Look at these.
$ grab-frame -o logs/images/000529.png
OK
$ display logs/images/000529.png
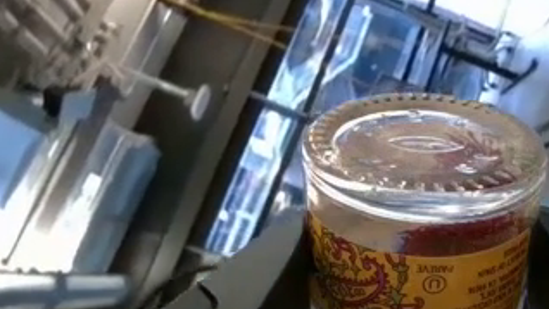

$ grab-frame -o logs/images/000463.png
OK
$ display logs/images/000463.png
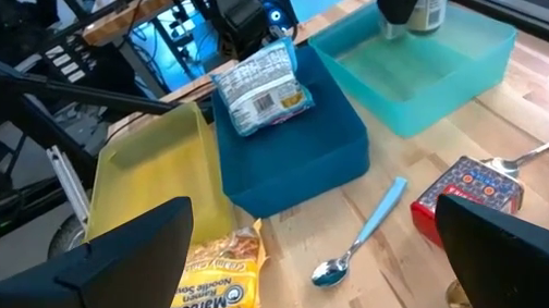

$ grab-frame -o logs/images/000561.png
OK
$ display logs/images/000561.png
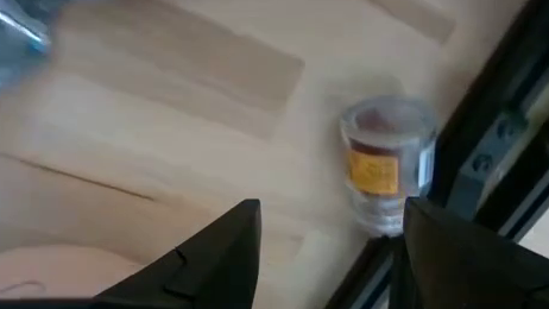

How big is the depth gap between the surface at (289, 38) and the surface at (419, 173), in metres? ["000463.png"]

About 0.14 m

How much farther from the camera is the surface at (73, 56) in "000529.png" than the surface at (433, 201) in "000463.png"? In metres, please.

2.70 m

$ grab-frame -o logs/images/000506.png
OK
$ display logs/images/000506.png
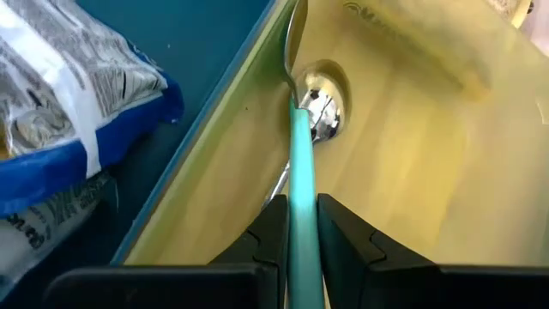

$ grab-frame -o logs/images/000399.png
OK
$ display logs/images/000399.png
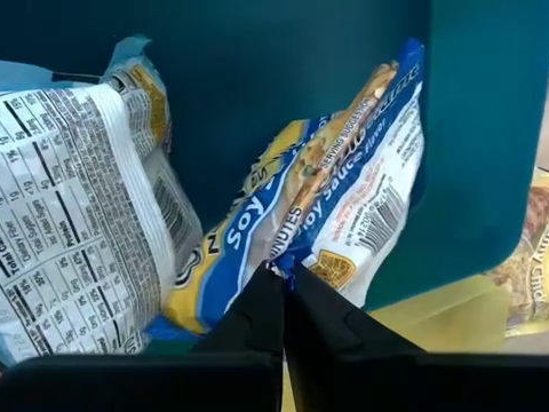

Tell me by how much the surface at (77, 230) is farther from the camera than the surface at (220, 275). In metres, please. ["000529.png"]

About 3.33 m

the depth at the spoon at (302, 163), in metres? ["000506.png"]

About 0.11 m

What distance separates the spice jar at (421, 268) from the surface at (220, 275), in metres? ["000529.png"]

About 0.03 m

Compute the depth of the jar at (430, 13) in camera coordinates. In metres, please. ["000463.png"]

About 0.48 m

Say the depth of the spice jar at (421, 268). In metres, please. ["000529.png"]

About 0.08 m

